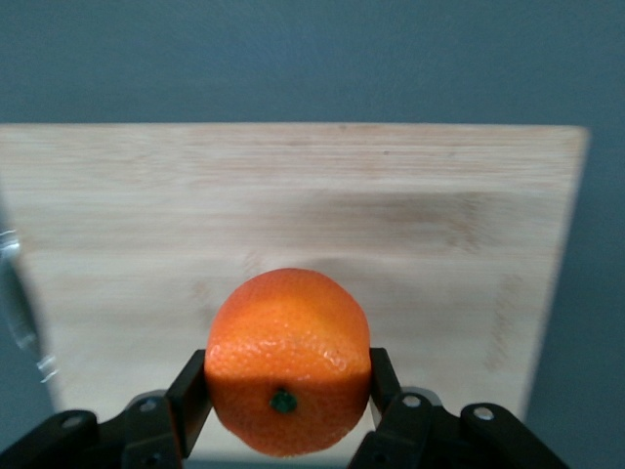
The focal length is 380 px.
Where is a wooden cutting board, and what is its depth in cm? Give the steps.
Position in the image: (439, 222)
Endpoints: (27, 272), (556, 269)
Apparent size = sqrt((556 - 27)^2 + (272 - 269)^2) = 529 px
Real size ≈ 32.7 cm
Depth = focal length * real size / apparent size = 380 * 32.7 / 529 = 23.5 cm
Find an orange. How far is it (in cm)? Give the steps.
Position in the image: (287, 363)
Endpoints: (205, 362), (369, 362)
Apparent size = 369 - 205 = 164 px
Real size ≈ 5.9 cm
Depth = focal length * real size / apparent size = 380 * 5.9 / 164 = 13.7 cm
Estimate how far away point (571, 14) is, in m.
0.191
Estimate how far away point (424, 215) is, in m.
0.214
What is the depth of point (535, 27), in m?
0.193
